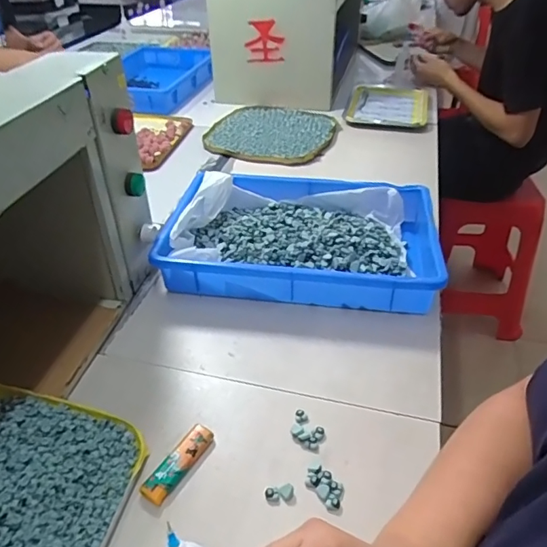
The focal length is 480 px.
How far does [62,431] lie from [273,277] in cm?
28.0

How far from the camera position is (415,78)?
4.400ft

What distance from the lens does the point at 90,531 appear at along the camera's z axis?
0.392m

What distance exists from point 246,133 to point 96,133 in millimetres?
591

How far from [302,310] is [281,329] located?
46mm

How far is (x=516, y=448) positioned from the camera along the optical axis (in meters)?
0.343

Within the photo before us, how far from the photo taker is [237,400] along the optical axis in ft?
1.652

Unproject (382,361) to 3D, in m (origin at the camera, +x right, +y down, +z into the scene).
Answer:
(0.124, 0.100, 0.546)

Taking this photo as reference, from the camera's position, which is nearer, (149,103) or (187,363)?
(187,363)

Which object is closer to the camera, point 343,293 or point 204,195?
point 343,293

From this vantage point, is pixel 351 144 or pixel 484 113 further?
pixel 484 113

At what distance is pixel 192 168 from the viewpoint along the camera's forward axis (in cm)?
95.2

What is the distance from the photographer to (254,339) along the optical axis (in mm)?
574

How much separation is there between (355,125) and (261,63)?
29.0cm

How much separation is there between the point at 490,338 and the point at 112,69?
1.583m

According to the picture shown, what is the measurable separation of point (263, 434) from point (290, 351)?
117 millimetres

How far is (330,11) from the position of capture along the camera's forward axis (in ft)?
3.464

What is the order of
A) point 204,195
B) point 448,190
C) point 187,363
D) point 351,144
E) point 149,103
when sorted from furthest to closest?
point 448,190 → point 149,103 → point 351,144 → point 204,195 → point 187,363

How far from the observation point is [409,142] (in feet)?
3.537

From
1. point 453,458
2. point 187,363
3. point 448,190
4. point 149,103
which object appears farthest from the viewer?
point 448,190

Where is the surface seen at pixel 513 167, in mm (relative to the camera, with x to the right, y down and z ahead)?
(703, -309, 1413)

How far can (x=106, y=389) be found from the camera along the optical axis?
501 mm

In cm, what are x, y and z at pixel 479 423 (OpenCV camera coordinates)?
(16.6, 12.1, 38.9)
